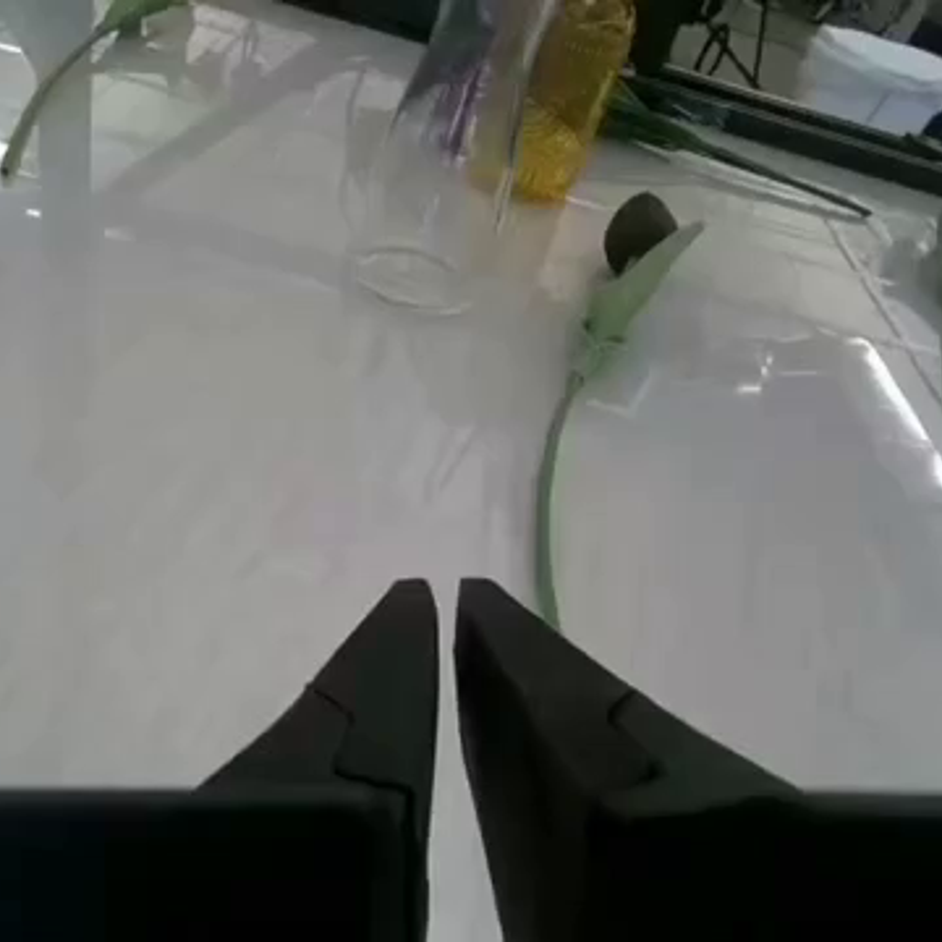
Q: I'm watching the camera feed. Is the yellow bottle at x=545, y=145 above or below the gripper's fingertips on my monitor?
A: above
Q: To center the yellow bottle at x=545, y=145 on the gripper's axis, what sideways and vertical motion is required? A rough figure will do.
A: right 8 centimeters, up 6 centimeters
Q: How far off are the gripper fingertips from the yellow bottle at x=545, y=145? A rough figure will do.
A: roughly 39 centimeters
